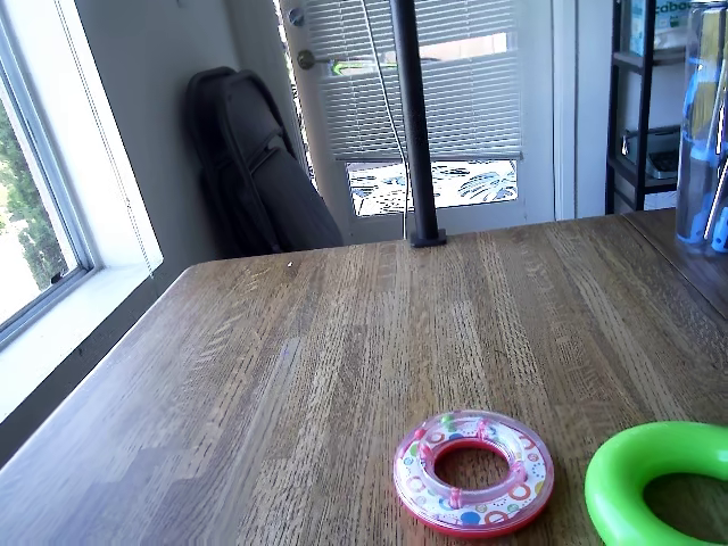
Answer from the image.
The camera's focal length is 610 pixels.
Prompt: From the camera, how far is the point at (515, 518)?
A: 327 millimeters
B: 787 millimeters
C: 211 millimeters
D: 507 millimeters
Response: A: 327 millimeters

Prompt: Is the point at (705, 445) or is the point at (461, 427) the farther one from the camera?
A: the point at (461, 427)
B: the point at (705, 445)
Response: A: the point at (461, 427)

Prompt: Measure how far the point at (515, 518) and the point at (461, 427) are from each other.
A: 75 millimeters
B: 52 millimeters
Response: A: 75 millimeters

